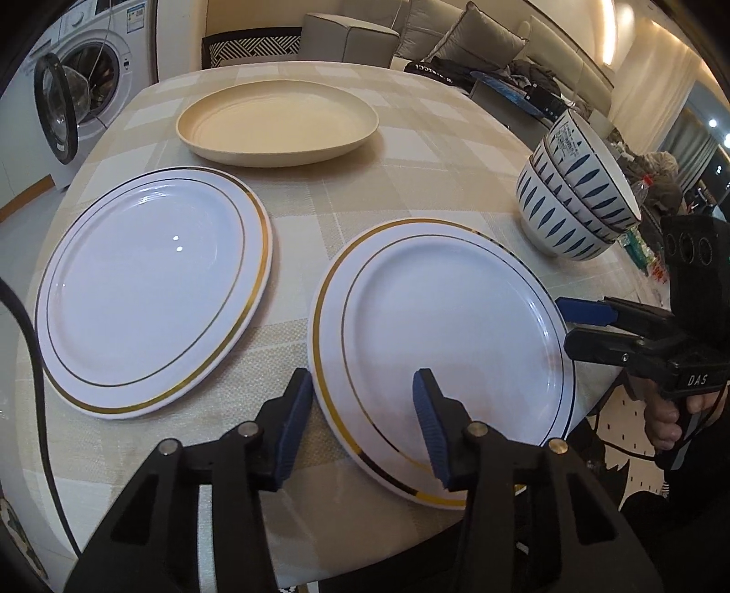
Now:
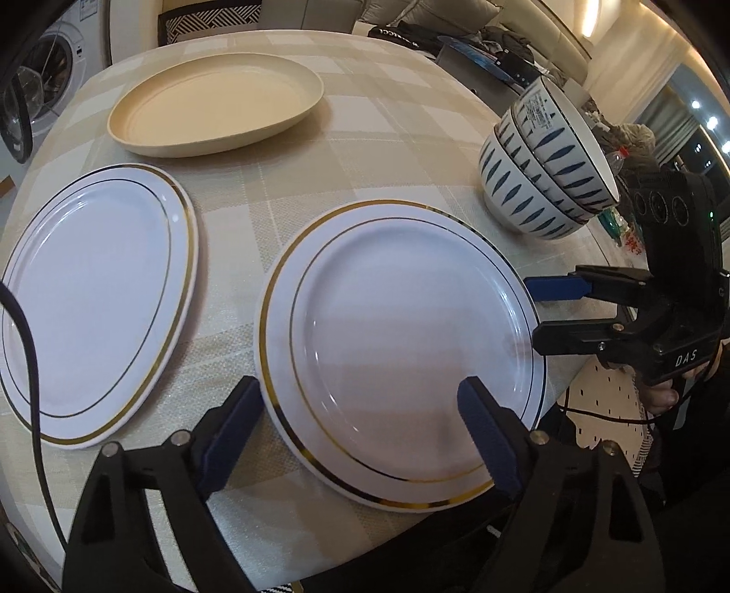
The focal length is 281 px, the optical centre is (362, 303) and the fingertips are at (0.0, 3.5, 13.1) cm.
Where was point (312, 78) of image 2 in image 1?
[367, 110]
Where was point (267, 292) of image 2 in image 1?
[321, 291]
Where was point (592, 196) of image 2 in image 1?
[617, 215]
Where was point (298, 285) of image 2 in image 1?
[349, 288]
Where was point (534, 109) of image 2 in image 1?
[564, 139]
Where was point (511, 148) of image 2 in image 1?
[545, 175]
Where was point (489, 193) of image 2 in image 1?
[526, 218]
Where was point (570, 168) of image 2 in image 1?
[596, 190]
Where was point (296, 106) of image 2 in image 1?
[355, 134]
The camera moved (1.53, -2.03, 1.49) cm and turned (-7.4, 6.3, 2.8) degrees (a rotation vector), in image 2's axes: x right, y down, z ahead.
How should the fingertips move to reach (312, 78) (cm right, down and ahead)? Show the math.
In image 1: (367, 110)
Lens distortion: too large to triangulate
Estimated depth ≈ 19.9 cm
Right of the camera ≈ -4.8 cm
Down from the camera ≈ -21.3 cm
From the fingertips = (right, down, depth) − fingertips = (-4.8, -21.3, 19.9) − (0.0, 3.5, 13.1) = (-4.8, -24.8, 6.8) cm
Would closing now pinch that exact spot? no
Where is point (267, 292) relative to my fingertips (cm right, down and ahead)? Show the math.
In image 1: (321, 291)
Lens distortion: small
With the camera's turn undone = (321, 291) rotated by (7.4, -6.3, -2.8) degrees = (286, 256)
Disparity in y = 256 − 292 = -36 px
Pixels from centre = 256 − 303 = -47 px
Depth = (focal length × move down − pixels from centre × move ahead) / disparity = (281 × (-2.03) − (-47) × 1.49) / (-36) = (-570.43 − (-70.03)) / (-36) = -500.4 / (-36) = 13.9 cm
Right of the camera ≈ -4.9 cm
Down from the camera ≈ -0.6 cm
From the fingertips = (right, down, depth) − fingertips = (-4.9, -0.6, 13.9) − (0.0, 3.5, 13.1) = (-4.9, -4.1, 0.8) cm
Would closing now pinch that exact spot? no
